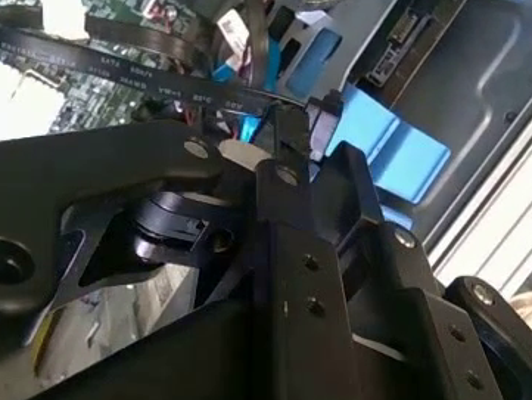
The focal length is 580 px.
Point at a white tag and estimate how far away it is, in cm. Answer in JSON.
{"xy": [62, 6], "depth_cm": 18.7}
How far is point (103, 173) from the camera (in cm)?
9.0
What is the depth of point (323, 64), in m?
0.228
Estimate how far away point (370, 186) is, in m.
0.140
